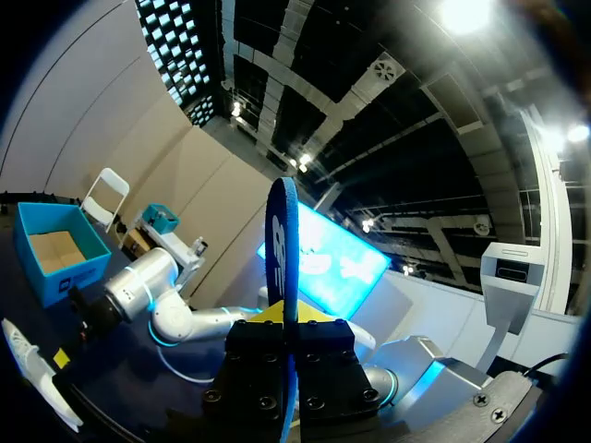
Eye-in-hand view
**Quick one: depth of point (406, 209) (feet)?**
19.8

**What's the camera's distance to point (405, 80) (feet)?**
9.2

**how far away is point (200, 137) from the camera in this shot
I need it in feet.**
7.2

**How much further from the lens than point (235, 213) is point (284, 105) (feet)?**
11.2

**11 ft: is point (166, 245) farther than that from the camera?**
No.

